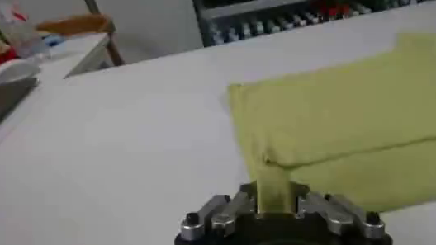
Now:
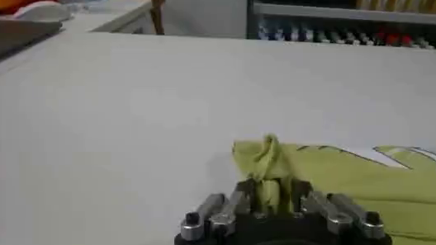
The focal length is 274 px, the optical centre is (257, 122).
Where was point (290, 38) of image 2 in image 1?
[243, 34]
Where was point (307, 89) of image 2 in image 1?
[268, 76]
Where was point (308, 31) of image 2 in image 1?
[258, 23]
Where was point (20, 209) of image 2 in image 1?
[86, 219]
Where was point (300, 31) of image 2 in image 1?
[250, 25]
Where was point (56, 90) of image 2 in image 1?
[63, 134]
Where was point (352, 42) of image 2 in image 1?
[299, 23]
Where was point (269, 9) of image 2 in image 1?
[217, 13]
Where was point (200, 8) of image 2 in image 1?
[150, 27]
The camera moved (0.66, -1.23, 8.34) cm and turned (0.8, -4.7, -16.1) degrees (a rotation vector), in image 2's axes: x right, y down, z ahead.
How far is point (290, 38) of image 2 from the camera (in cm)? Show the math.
In image 1: (243, 34)
Lens distortion: small
Without the rotation = (243, 34) rotated by (-0.8, 4.7, 16.1) degrees = (290, 41)
Parallax in y = 41 − 38 = 3 px, too small to triangulate
Depth by eye ≈ 131.2 cm
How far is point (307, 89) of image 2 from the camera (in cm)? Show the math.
In image 1: (268, 76)
Lens distortion: small
Without the rotation = (268, 76) rotated by (-0.8, 4.7, 16.1) degrees = (302, 88)
Parallax in x = 302 − 307 = -5 px, too small to triangulate
Depth by eye ≈ 39.5 cm
